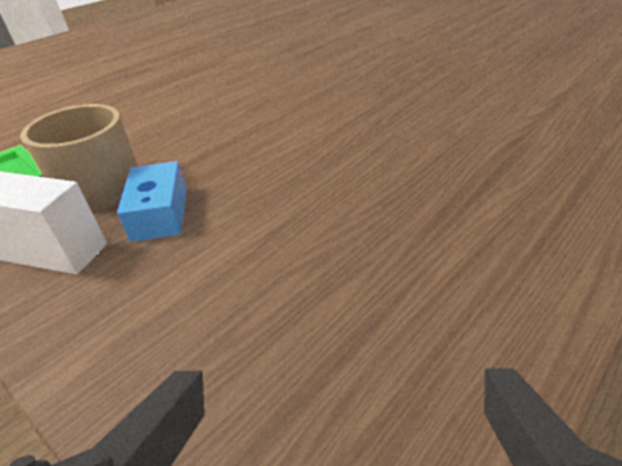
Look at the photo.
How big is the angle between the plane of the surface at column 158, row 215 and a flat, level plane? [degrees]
90°

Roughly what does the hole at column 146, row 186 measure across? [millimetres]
17 mm

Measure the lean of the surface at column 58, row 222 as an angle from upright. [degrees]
0°

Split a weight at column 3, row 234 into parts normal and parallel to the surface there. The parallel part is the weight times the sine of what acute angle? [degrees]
90°

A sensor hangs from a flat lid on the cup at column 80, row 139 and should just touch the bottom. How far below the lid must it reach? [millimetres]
69 mm

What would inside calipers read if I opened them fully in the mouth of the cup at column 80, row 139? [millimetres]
73 mm

